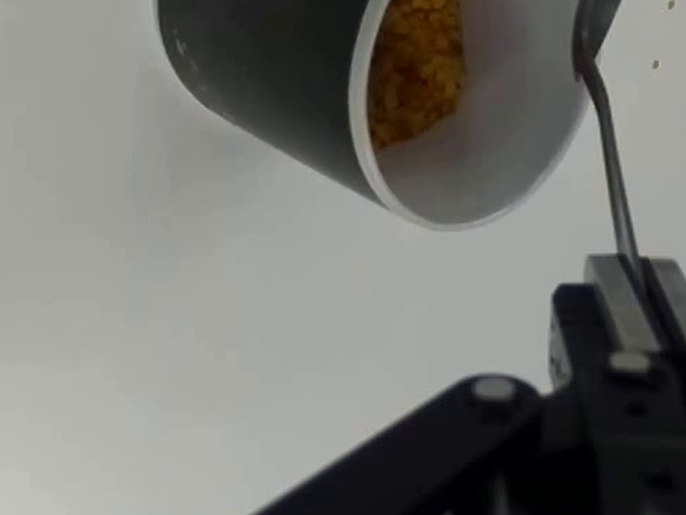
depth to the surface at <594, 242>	0.48 m
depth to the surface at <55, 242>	0.30 m
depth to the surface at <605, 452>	0.10 m
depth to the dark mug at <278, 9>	0.24 m
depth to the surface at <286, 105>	0.24 m
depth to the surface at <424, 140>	0.29 m
